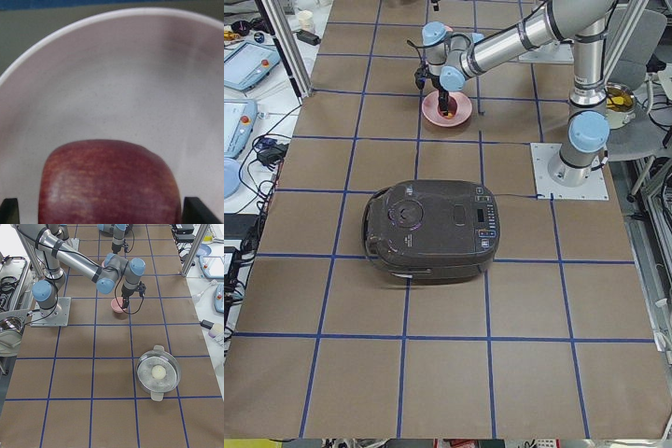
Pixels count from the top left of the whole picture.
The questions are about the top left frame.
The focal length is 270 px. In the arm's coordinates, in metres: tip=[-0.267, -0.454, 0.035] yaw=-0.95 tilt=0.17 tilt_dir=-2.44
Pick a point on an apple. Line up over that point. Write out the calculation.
Apple: at (109, 209)
Where the gripper would land: (100, 204)
Offset right in the picture ≈ 0.001 m
Offset up in the picture ≈ 0.026 m
Picture right, in the arm's axes = (cos(yaw), sin(yaw)) = (cos(-0.95), sin(-0.95)) = (0.582, -0.813)
Picture up, in the arm's axes = (-sin(yaw), cos(yaw)) = (0.813, 0.582)
Move = offset right × picture right + offset up × picture up = 0.001 × (0.582, -0.813) + 0.026 × (0.813, 0.582) = (0.022, 0.014) m
Target = tip + move = (-0.267, -0.454) + (0.022, 0.014) = (-0.245, -0.440) m
Distance to move = √(0.022² + 0.014²) = 0.026 m
Lined up before moving (within 0.02 m)? 0.026 ≥ 0.02, so no
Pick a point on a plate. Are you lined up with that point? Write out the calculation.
Plate: at (122, 75)
Where the gripper would land: (100, 204)
Offset right in the picture ≈ 0.015 m
Offset up in the picture ≈ 0.071 m
Picture right, in the arm's axes = (cos(yaw), sin(yaw)) = (cos(-0.95), sin(-0.95)) = (0.582, -0.813)
Picture up, in the arm's axes = (-sin(yaw), cos(yaw)) = (0.813, 0.582)
Move = offset right × picture right + offset up × picture up = 0.015 × (0.582, -0.813) + 0.071 × (0.813, 0.582) = (0.066, 0.029) m
Target = tip + move = (-0.267, -0.454) + (0.066, 0.029) = (-0.201, -0.425) m
Distance to move = √(0.066² + 0.029²) = 0.072 m
Lined up (within 0.02 m)? 0.072 ≥ 0.02, so no
